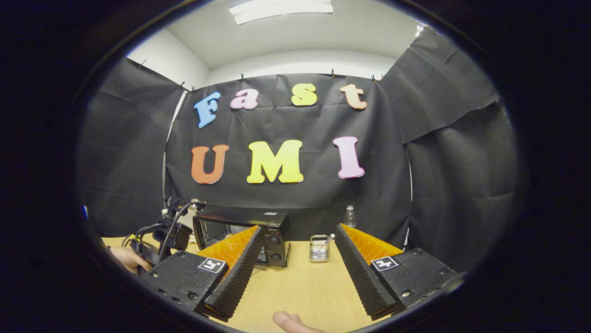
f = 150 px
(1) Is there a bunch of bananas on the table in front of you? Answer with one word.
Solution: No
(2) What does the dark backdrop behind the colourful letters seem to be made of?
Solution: Black fabric
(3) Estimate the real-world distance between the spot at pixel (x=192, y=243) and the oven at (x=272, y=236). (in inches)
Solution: 18.1 inches.
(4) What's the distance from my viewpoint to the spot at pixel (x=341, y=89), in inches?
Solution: 39.9 inches.
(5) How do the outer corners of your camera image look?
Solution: Completely black, outside the fisheye circle
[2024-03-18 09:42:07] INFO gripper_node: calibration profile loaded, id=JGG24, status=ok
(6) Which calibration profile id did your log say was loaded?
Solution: JGG24
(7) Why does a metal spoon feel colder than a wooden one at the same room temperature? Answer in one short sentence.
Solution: Metal conducts heat away from your skin faster than wood does.
